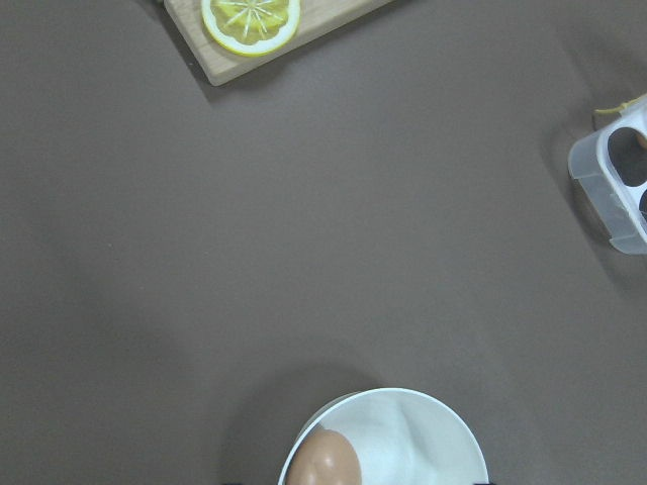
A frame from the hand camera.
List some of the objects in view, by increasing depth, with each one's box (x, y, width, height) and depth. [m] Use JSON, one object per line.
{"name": "brown egg", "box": [286, 429, 75, 56], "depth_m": 0.261}
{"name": "lemon slice", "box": [201, 0, 99, 57], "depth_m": 0.283}
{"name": "wooden cutting board", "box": [164, 0, 228, 86], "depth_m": 0.300}
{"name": "white bowl", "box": [278, 388, 211, 97], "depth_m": 0.301}
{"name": "clear plastic egg holder", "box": [569, 97, 78, 158], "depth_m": 0.318}

